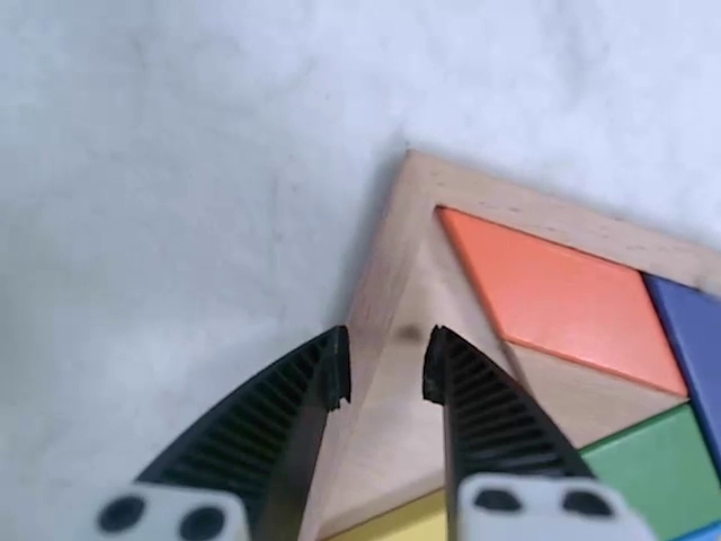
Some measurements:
depth reading for the square wooden tray at column 389, row 225: 11.5cm
pixel column 312, row 422 distance to camera: 10.3cm
lens-to-pixel column 559, row 453 distance: 8.1cm
